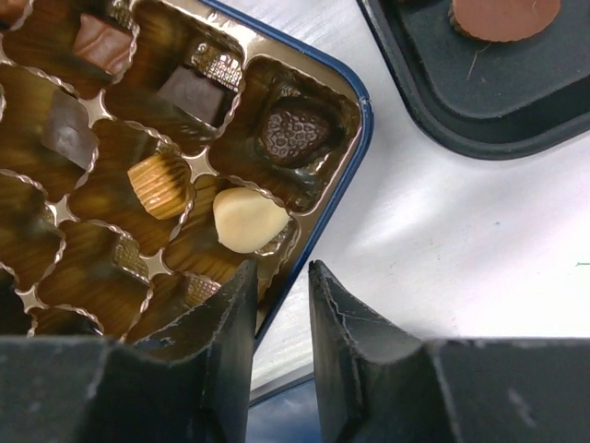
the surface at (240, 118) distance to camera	0.150 m
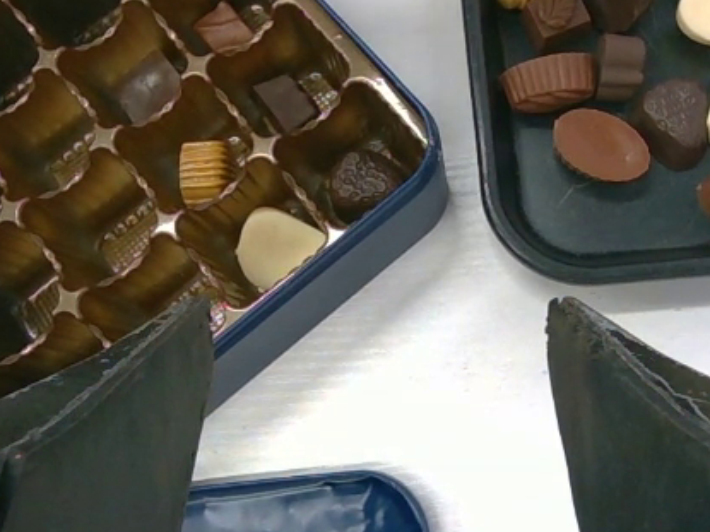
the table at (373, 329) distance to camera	0.290 m
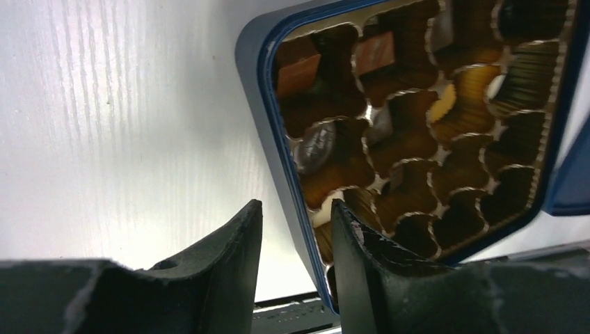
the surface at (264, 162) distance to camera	0.192 m
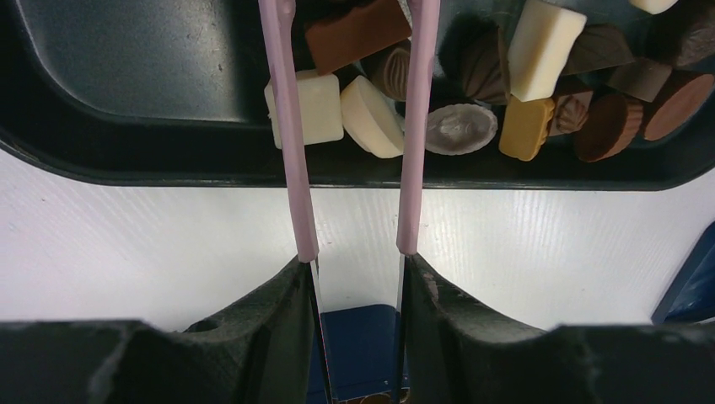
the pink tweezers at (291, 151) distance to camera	0.108 m
